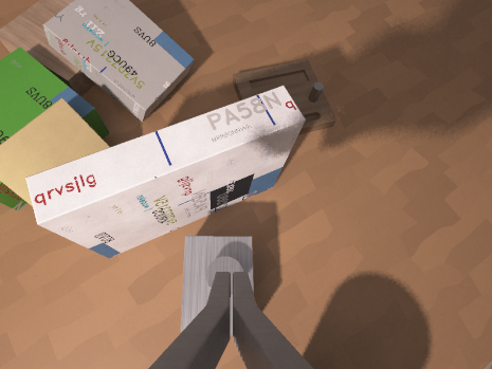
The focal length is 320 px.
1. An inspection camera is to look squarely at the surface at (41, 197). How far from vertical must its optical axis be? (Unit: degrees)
0
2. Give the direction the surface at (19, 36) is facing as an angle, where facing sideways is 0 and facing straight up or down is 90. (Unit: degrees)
90
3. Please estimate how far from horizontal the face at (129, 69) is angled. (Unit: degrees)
22
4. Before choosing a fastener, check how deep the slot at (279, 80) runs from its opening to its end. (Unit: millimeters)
4
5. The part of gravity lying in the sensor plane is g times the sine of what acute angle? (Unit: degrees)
22
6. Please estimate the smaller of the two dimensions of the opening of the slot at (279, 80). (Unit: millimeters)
15
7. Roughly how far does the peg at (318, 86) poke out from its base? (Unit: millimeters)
19
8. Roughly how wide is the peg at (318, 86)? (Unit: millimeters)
10
